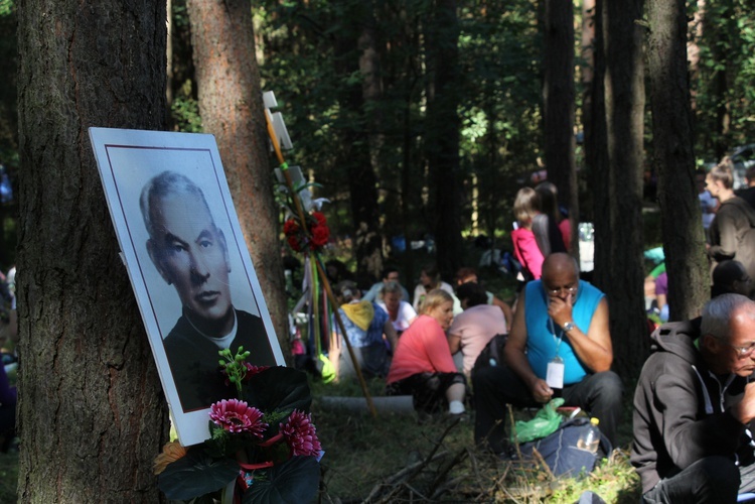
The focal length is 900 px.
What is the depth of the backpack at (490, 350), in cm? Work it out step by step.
Edges: (499, 334), (476, 370)
True span ≈ 29.6 cm
Span in the image = √((499 − 476)² + (370 − 334)²) = 43 px
Distance from the camera = focal length × true span / span in the image = 900 × 29.6 / 43 = 619.5 cm
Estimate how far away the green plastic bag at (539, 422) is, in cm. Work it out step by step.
Edges: (512, 434), (564, 401)
True span ≈ 36.1 cm
Span in the image = √((564 − 512)² + (434 − 401)²) = 62 px
Distance from the camera = focal length × true span / span in the image = 900 × 36.1 / 62 = 524.0 cm
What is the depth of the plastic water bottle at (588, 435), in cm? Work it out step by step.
Edges: (595, 417), (585, 451)
True span ≈ 20.0 cm
Span in the image = √((595 − 585)² + (451 − 417)²) = 35 px
Distance from the camera = focal length × true span / span in the image = 900 × 20.0 / 35 = 514.3 cm
